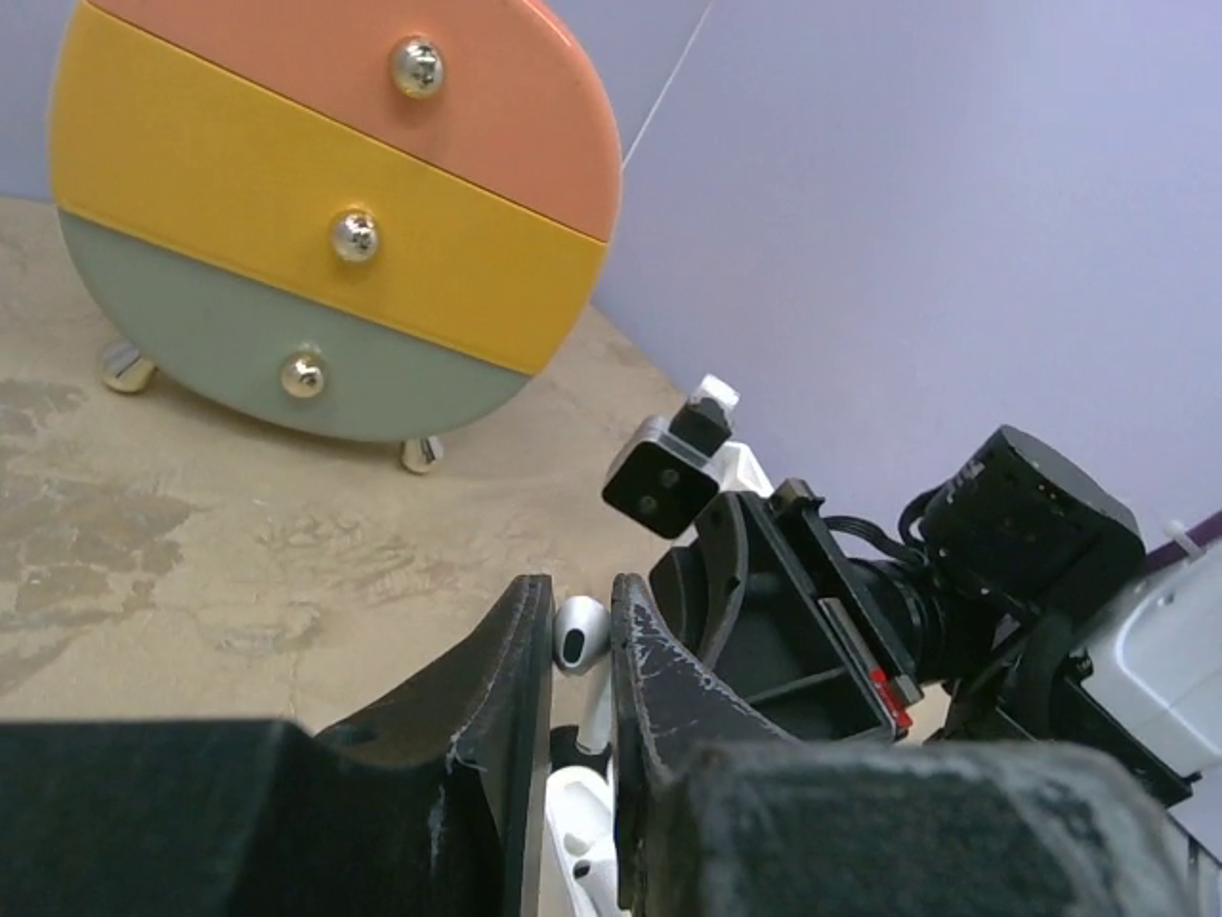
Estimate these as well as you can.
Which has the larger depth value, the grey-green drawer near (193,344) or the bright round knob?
The grey-green drawer

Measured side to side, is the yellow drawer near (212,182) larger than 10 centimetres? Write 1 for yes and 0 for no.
0

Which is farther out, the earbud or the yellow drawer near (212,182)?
The yellow drawer

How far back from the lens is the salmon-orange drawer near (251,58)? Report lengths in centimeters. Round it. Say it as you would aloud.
Twenty-eight centimetres

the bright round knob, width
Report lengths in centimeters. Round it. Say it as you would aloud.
Two centimetres

